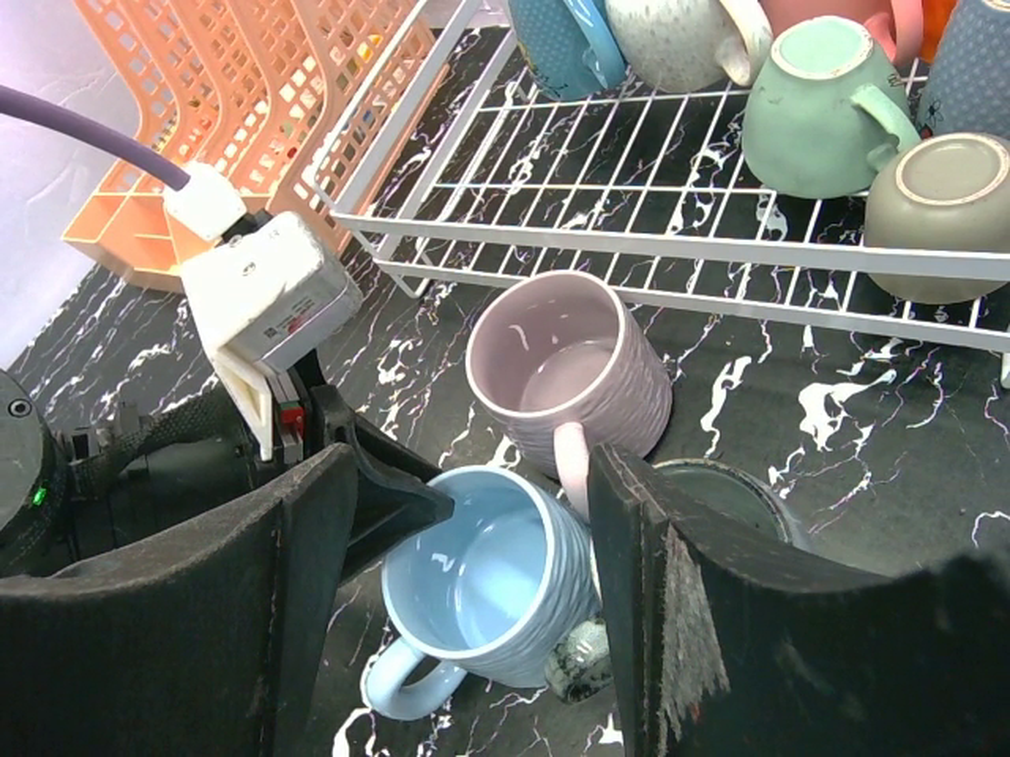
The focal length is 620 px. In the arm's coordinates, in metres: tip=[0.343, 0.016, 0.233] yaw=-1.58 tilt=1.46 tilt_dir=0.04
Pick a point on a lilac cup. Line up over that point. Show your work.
Lilac cup: pixel (568, 371)
Going straight down, the gripper lands at: (661, 624)
Error right in the picture ~ -0.035 m
Error up in the picture ~ 0.160 m
Picture right, in the arm's axes = (cos(yaw), sin(yaw)) = (cos(-1.58), sin(-1.58)) = (-0.009, -1.000)
Picture up, in the arm's axes = (-sin(yaw), cos(yaw)) = (1.000, -0.009)
Move = error right * picture right + error up * picture up = -0.035 * (-0.009, -1.000) + 0.160 * (1.000, -0.009) = (0.160, 0.034) m
Goal = tip + move = (0.343, 0.016) + (0.160, 0.034) = (0.503, 0.050) m
Distance to move = sqrt(0.160**2 + 0.034**2) = 0.164 m
Lined up to begin with (within 0.02 m)? 0.164 >= 0.02, so no
